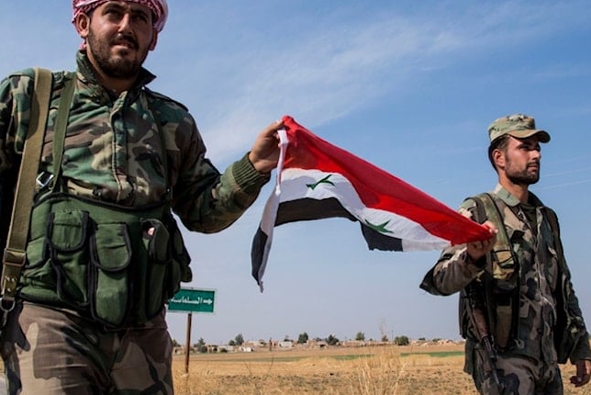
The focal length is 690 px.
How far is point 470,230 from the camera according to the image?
3.89m

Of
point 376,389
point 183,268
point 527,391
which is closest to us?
point 183,268

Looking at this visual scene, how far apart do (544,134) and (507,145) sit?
24 centimetres

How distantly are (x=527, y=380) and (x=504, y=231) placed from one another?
0.90 metres

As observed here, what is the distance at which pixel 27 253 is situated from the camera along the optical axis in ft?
8.46

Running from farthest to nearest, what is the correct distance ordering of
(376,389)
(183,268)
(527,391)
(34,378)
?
(376,389)
(527,391)
(183,268)
(34,378)

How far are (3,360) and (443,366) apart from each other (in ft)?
152

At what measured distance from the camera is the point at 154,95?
313 centimetres

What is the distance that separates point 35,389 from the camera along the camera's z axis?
238cm

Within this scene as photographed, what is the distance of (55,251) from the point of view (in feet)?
8.31

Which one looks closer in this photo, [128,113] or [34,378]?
[34,378]

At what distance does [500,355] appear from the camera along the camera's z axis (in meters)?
3.91

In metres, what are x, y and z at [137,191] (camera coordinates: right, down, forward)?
(-0.61, -0.02, 2.69)

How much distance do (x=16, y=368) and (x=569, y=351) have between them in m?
3.34

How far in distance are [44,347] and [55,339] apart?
45 mm

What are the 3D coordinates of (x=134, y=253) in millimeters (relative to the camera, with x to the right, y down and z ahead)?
(-606, 214, 2614)

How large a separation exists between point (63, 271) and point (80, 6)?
1167 millimetres

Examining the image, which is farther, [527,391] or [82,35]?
[527,391]

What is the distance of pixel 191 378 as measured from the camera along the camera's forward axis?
14085 millimetres

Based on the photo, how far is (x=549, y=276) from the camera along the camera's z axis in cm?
424

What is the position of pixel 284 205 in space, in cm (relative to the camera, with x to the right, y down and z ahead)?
(-5, 4, 342)

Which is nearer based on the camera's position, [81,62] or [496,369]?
[81,62]

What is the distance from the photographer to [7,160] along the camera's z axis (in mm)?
2764
